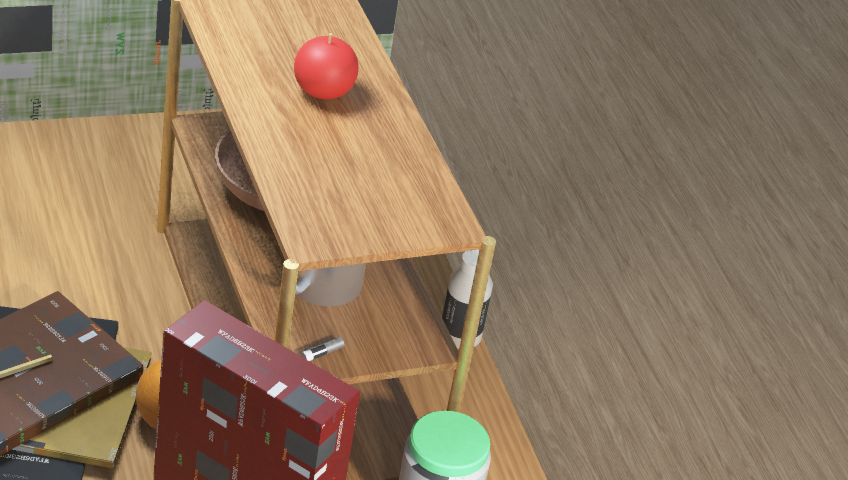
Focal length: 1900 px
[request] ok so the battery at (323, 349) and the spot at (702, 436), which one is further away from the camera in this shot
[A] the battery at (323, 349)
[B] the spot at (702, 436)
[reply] B
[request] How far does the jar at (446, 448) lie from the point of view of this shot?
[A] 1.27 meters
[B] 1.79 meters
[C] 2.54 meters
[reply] B
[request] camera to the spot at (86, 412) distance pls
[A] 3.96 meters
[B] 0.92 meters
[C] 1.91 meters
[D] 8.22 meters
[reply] C
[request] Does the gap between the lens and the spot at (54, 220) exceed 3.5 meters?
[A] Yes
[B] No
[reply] B
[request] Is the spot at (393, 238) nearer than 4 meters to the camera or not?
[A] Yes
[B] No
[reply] A
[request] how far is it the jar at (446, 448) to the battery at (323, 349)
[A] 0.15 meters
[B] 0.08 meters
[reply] A
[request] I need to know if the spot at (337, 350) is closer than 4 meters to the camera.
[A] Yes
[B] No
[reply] A
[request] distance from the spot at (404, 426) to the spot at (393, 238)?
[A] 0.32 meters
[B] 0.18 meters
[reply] A
